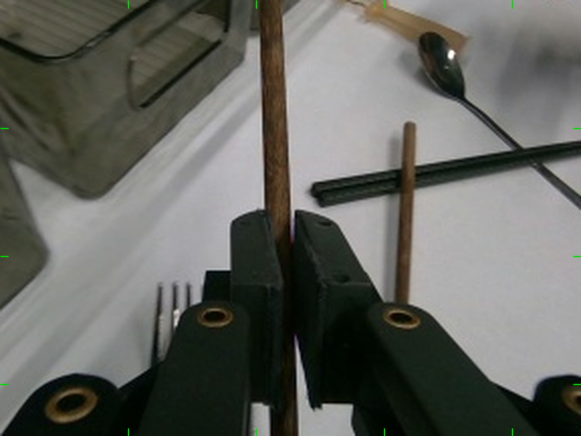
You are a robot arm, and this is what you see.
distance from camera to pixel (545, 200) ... 259 mm
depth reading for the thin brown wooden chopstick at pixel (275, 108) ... 102 mm
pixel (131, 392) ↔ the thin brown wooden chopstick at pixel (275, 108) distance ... 68 mm
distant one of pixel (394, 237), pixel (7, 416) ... pixel (394, 237)
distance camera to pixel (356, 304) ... 78 mm
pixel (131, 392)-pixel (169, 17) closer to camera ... pixel (131, 392)
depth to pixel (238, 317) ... 68 mm
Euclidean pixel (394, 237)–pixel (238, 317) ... 166 mm
